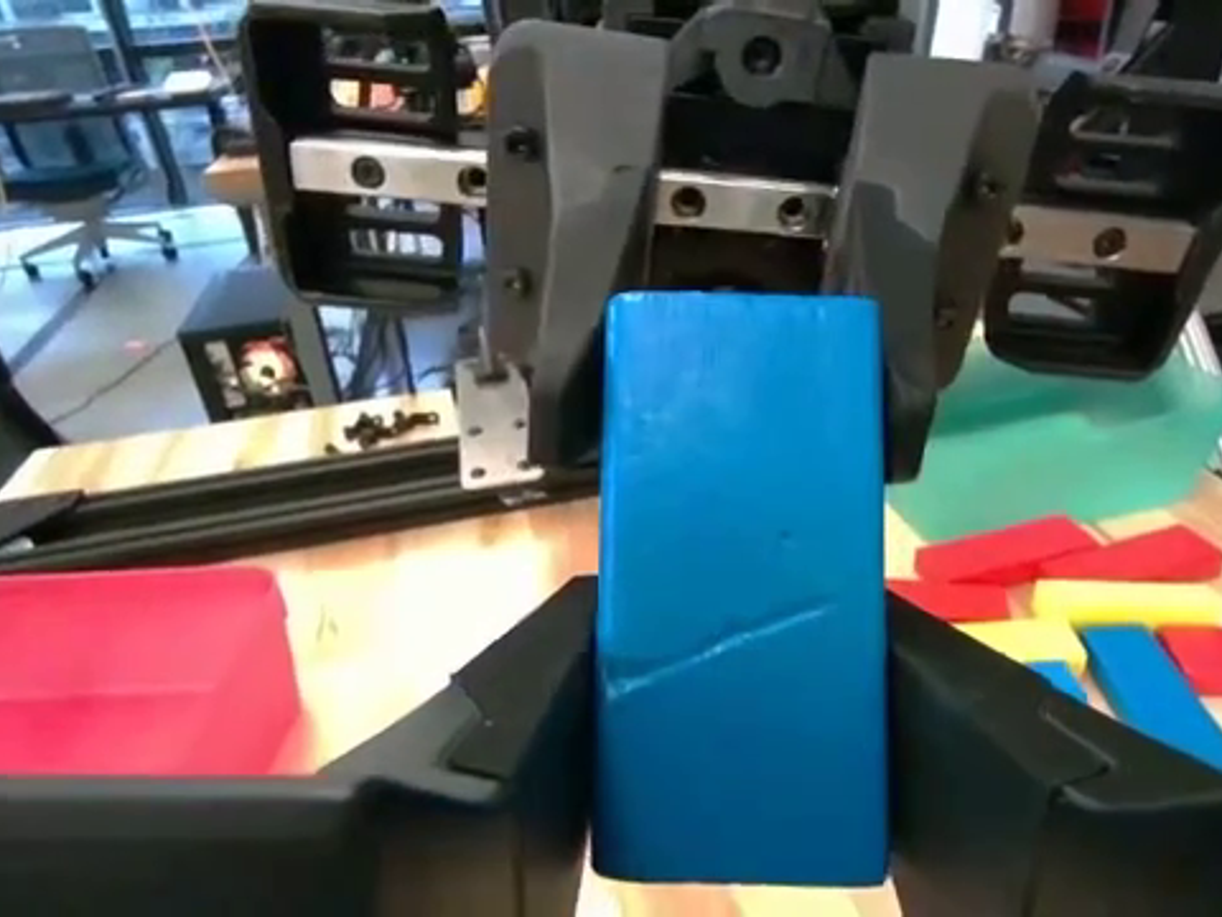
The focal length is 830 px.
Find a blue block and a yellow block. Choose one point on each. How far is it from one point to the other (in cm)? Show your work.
Blue block: pixel (744, 627), depth ≈ 8.3 cm
Yellow block: pixel (1083, 602), depth ≈ 37.5 cm
Offset in the image plane ≈ 19.6 cm
Depth offset = 37.5 − 8.3 = 29.2 cm
Total distance = √(offset in the image plane² + depth offset²) = √(19.6² + 29.2²) = 35.2 cm
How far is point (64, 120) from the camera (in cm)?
310.1
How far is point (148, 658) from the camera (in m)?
0.384
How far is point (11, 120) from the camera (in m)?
3.009
